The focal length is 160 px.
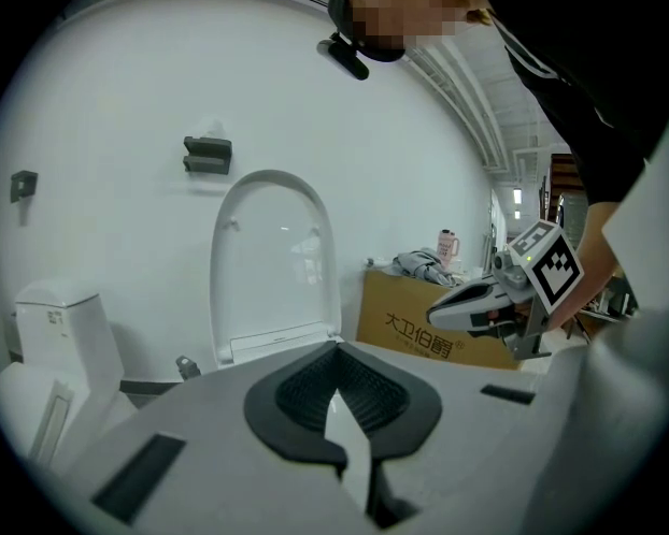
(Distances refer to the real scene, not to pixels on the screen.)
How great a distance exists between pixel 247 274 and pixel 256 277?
2.6 cm

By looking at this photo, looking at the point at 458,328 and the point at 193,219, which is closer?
the point at 458,328

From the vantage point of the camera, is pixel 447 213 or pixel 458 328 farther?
pixel 447 213

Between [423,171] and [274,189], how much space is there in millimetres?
1259

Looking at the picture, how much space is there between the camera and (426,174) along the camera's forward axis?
1151mm

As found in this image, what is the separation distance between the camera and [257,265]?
0.446 metres

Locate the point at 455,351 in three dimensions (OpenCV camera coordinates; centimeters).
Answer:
(44.9, 31.8, 48.2)

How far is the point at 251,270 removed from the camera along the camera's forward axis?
1.428ft

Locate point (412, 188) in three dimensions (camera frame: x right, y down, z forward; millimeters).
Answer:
(588, -596, 1077)

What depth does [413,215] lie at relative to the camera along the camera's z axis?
3.676 ft

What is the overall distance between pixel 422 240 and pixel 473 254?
172.5cm

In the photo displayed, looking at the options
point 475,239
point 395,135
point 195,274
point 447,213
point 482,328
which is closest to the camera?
point 482,328

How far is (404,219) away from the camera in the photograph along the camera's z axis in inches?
42.38

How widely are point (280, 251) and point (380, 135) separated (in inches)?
39.47

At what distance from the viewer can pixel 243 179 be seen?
389 millimetres

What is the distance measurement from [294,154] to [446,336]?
3.300ft

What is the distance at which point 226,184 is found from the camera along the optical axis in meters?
0.535

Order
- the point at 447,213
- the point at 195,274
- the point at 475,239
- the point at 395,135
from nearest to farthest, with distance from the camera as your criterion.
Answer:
the point at 195,274
the point at 395,135
the point at 447,213
the point at 475,239

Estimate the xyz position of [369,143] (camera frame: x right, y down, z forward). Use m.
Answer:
(0.211, -0.754, 0.825)

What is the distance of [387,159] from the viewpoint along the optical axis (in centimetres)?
91.4

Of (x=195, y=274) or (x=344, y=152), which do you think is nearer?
(x=195, y=274)

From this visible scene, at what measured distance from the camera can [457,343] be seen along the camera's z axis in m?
0.480

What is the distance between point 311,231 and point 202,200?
458mm
